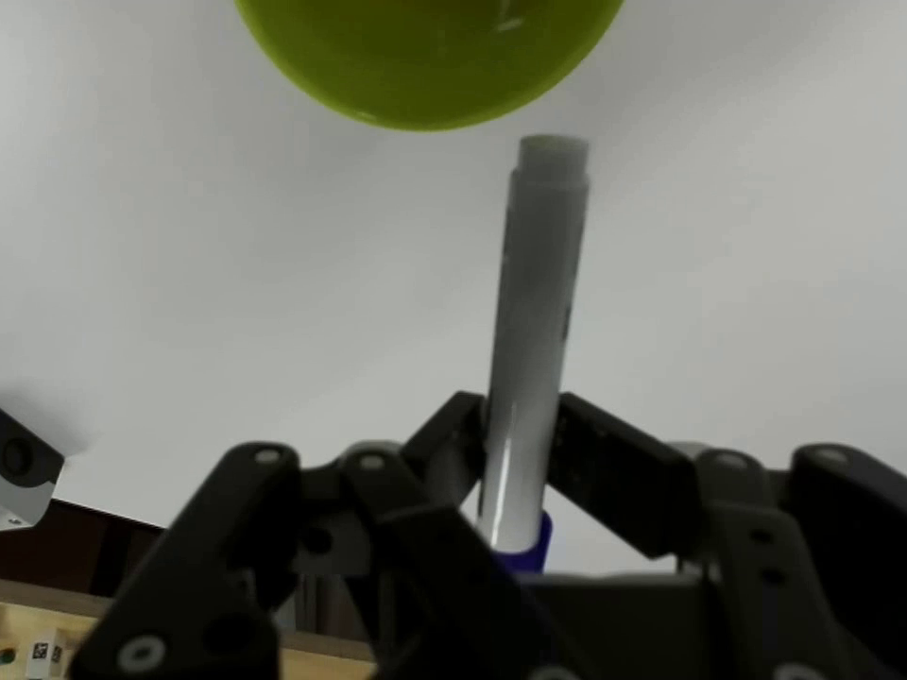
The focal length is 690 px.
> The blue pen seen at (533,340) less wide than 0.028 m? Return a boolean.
true
